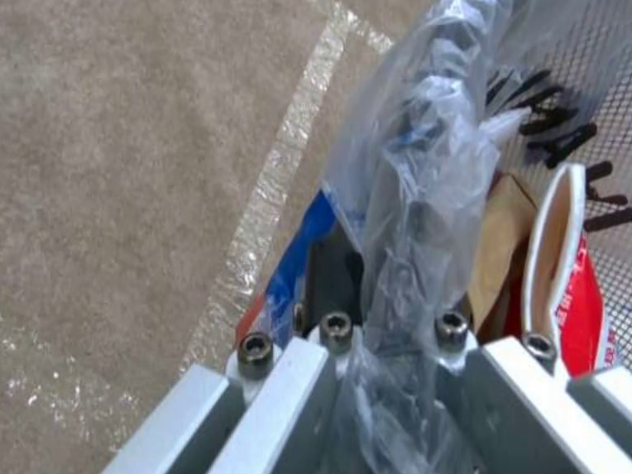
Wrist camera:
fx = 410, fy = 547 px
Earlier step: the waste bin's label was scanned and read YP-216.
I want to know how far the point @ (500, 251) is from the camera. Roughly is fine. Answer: roughly 159 millimeters
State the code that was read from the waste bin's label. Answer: The code read from the waste bin's label was YP-216.
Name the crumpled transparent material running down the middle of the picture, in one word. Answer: Plastic
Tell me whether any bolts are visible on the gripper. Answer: Yes, several bolts are visible on the gripper.
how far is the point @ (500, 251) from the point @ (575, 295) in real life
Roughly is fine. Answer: roughly 30 millimeters
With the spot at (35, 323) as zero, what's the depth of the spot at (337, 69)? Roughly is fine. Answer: roughly 280 millimeters
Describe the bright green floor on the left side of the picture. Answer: The floor on the left is brownish-grey rather than bright green, with shiny strips of clear tape on it.
